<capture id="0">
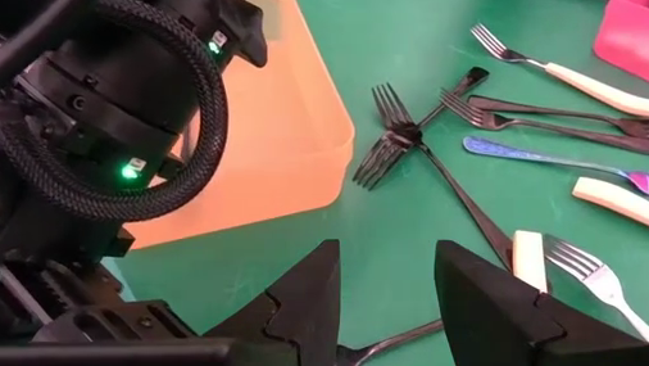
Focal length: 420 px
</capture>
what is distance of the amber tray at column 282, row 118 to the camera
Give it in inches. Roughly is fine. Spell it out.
Fifteen inches
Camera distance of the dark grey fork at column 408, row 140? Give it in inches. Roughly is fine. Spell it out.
Fourteen inches
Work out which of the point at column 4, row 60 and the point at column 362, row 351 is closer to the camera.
The point at column 4, row 60
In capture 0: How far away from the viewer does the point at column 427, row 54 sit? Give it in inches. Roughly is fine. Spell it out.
Eighteen inches
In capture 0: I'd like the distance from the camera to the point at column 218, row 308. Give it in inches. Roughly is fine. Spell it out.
Eleven inches
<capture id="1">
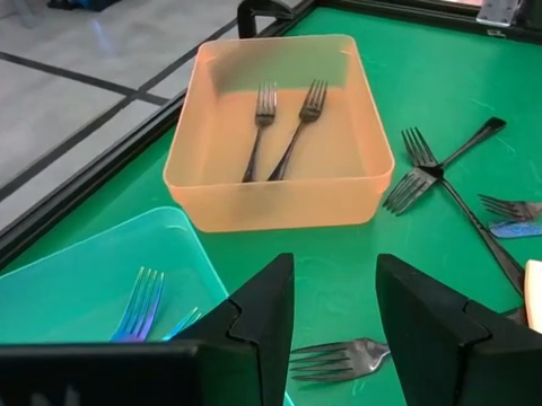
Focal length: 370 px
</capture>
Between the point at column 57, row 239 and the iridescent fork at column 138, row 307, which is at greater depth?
The point at column 57, row 239
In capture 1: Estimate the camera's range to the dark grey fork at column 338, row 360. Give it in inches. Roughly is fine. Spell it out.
Ten inches
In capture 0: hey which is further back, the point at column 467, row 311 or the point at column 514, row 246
The point at column 514, row 246
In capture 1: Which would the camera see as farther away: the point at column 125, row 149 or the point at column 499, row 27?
The point at column 499, row 27
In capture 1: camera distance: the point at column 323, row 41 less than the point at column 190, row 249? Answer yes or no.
No
